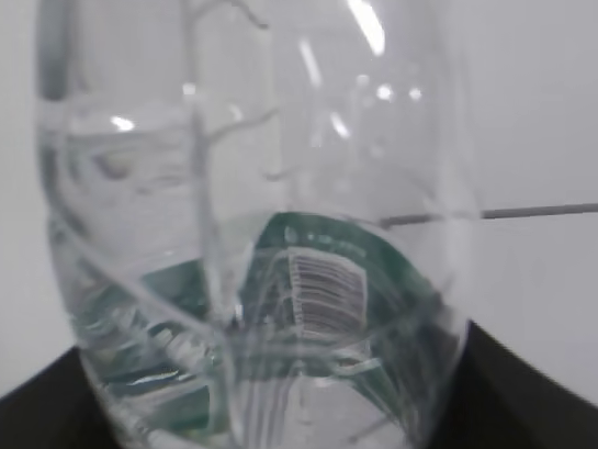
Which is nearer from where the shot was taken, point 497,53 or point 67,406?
point 67,406

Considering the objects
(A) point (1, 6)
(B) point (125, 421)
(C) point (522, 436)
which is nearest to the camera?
(C) point (522, 436)

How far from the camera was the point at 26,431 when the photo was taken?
6.8 cm

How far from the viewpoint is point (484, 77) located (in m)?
0.305

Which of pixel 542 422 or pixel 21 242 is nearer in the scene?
pixel 542 422

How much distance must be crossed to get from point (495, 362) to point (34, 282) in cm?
30.5

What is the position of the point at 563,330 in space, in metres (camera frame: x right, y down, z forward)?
(0.152, 0.061, 0.321)

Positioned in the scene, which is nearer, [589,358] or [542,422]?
[542,422]

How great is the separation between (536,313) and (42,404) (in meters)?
0.303

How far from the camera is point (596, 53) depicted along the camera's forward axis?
0.945 feet

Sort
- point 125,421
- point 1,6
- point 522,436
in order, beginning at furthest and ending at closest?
point 1,6, point 125,421, point 522,436

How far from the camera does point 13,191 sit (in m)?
0.310

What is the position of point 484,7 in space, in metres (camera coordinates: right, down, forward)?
(0.103, -0.120, 0.297)

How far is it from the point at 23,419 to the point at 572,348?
0.320 meters

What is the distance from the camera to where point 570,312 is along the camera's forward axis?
0.318 metres

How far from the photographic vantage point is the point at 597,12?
28.4 cm

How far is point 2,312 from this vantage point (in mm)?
292

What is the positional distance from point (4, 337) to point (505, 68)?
0.311m

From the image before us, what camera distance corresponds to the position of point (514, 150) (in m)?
0.307

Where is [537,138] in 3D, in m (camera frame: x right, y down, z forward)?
(0.133, -0.048, 0.303)

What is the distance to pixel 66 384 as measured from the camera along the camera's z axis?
79 millimetres

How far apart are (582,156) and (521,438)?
0.902ft
